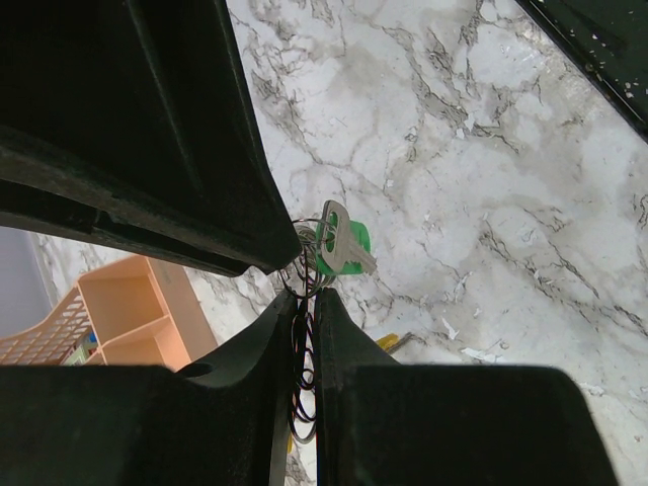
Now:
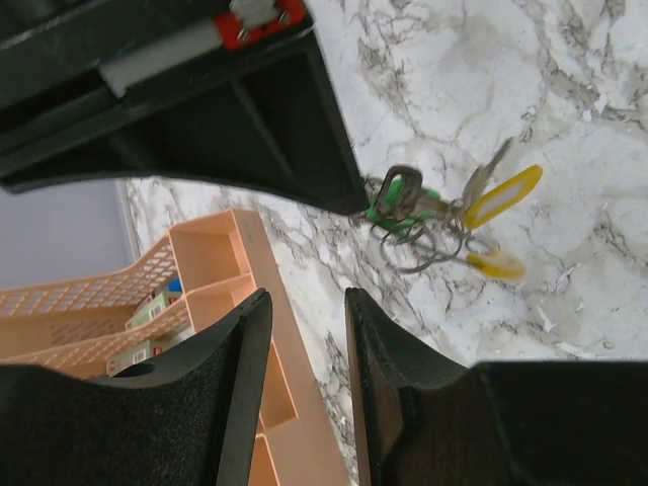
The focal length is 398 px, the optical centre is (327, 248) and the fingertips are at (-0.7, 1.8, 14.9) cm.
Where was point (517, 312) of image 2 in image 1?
[424, 324]
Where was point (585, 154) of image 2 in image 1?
[463, 169]
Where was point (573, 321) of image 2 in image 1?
[473, 326]
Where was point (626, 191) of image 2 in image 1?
[500, 201]
